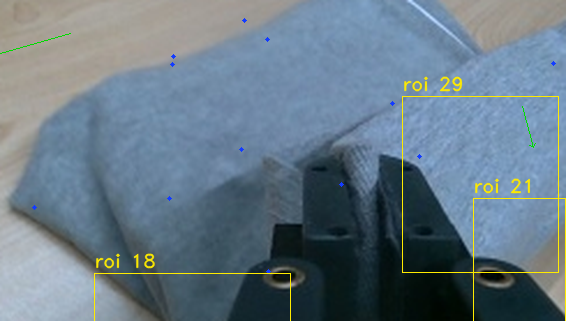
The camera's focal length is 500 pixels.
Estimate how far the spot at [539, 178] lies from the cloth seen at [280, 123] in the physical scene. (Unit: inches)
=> 3.9
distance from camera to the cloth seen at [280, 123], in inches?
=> 8.0
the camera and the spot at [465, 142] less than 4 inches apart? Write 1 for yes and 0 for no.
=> 0
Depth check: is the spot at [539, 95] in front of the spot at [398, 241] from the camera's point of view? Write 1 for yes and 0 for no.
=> 0
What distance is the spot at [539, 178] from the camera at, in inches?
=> 6.3
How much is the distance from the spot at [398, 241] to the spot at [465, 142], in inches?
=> 3.0
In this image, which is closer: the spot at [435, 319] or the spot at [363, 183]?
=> spot at [435, 319]
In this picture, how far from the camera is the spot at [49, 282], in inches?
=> 6.9
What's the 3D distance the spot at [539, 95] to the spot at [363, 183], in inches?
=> 4.5
